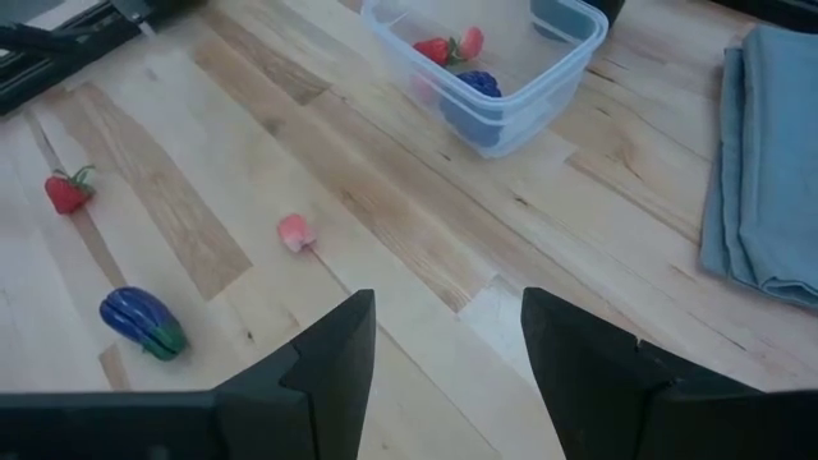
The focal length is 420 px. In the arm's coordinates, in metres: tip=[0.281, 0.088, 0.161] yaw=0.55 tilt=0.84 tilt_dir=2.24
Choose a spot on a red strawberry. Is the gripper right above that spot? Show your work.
Red strawberry: pixel (69, 192)
Where the gripper would land: (465, 388)
Gap right in the picture ≈ -0.353 m
Gap up in the picture ≈ 0.174 m
Picture right, in the arm's axes = (cos(yaw), sin(yaw)) = (cos(0.55), sin(0.55)) = (0.853, 0.523)
Picture up, in the arm's axes = (-sin(yaw), cos(yaw)) = (-0.523, 0.853)
Move = gap right × picture right + gap up × picture up = -0.353 × (0.853, 0.523) + 0.174 × (-0.523, 0.853) = (-0.392, -0.036) m
New position = tip + move = (0.281, 0.088) + (-0.392, -0.036) = (-0.111, 0.052) m
Distance to move = √((-0.392)² + (-0.036)²) = 0.394 m
Lined up (within 0.02 m)? 0.394 ≥ 0.02, so no
